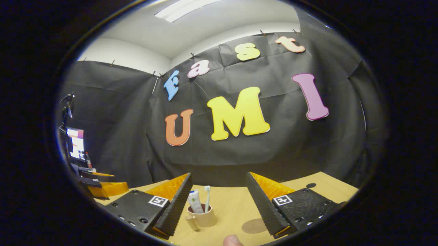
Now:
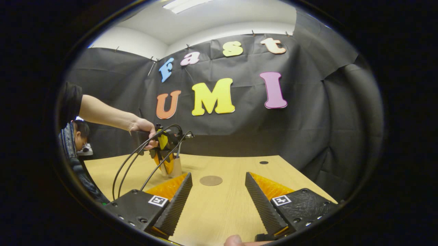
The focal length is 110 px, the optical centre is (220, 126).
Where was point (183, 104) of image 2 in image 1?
[199, 126]
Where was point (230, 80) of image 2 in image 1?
[257, 89]
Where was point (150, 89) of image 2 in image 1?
[155, 110]
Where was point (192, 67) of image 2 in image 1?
[203, 78]
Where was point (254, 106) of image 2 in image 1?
[294, 119]
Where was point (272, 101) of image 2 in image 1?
[314, 111]
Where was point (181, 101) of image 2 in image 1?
[195, 123]
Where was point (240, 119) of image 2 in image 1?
[279, 140]
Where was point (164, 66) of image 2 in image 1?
[168, 80]
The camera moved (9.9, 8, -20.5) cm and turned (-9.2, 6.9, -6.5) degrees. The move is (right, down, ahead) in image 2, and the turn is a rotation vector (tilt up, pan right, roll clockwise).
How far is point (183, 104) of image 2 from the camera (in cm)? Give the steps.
Same point in image 1: (199, 126)
Lens distortion: small
Without the rotation = (199, 126) rotated by (9.2, -6.9, 6.5) degrees = (186, 105)
Disparity in x = 186 − 183 = 3 px, too small to triangulate
Estimated depth ≈ 93.2 cm
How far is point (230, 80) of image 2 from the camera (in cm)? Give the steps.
Same point in image 1: (257, 89)
Lens distortion: too large to triangulate
Estimated depth ≈ 79.5 cm
